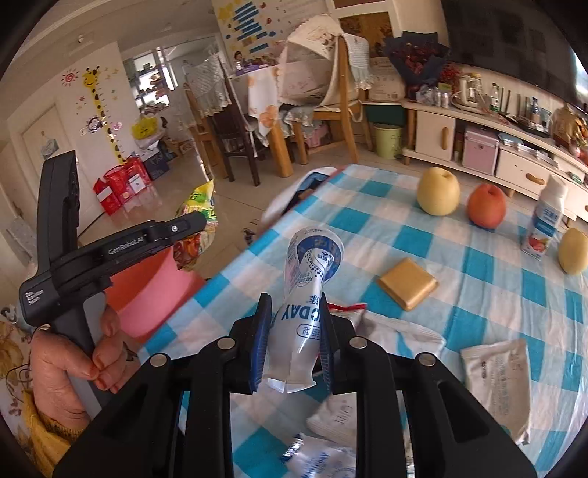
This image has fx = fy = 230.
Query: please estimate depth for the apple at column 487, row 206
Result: approximately 258 millimeters
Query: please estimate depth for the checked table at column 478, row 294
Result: approximately 216 millimeters
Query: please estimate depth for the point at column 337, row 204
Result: approximately 413 millimeters
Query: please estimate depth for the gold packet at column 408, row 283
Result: approximately 250 millimeters
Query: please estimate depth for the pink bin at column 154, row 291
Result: approximately 270 millimeters
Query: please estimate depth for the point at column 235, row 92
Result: approximately 1077 millimeters
